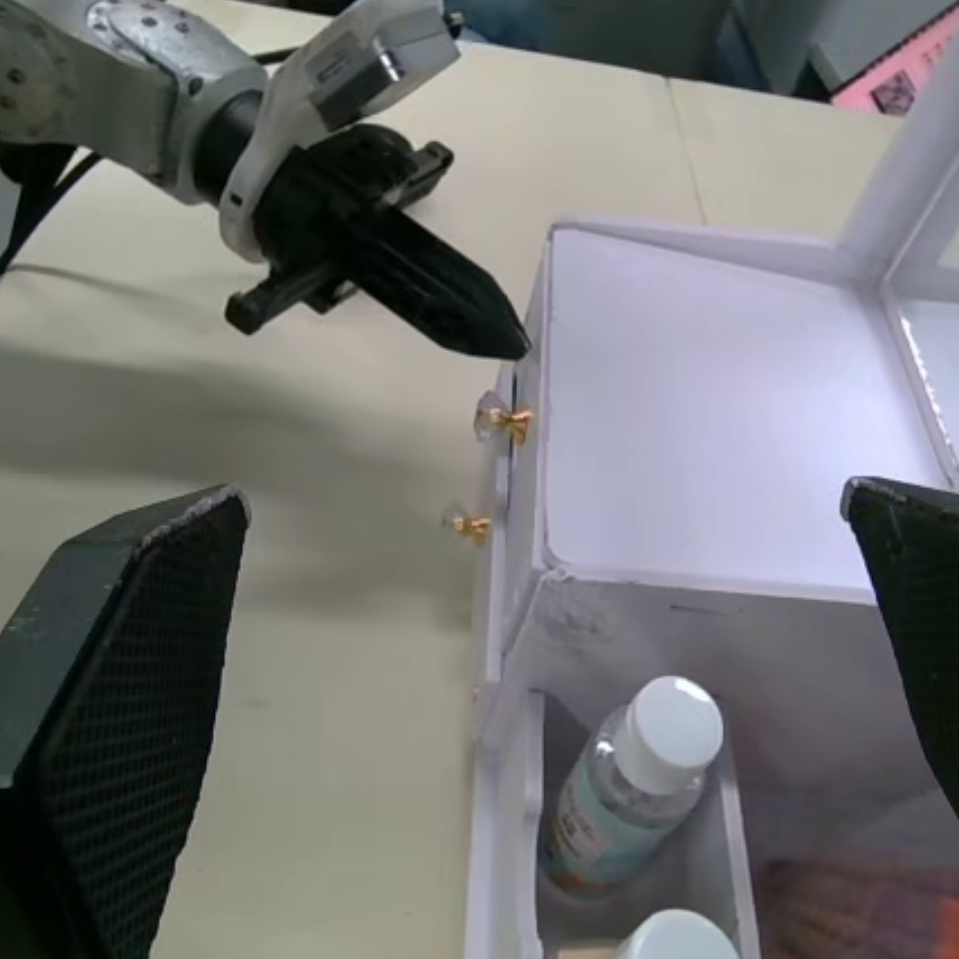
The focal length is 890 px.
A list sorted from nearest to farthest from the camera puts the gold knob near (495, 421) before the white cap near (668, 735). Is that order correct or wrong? wrong
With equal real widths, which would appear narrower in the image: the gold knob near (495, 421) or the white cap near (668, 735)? the gold knob
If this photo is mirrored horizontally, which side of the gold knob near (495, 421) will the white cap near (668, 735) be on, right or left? left
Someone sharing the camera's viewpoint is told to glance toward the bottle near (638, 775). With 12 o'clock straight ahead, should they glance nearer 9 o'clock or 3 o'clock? 3 o'clock
